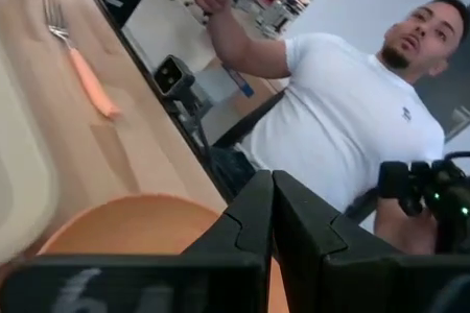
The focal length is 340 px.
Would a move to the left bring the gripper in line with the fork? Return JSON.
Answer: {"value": true}
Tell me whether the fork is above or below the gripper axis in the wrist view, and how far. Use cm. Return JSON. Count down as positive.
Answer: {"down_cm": -3.2}
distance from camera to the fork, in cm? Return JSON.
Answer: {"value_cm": 42.7}
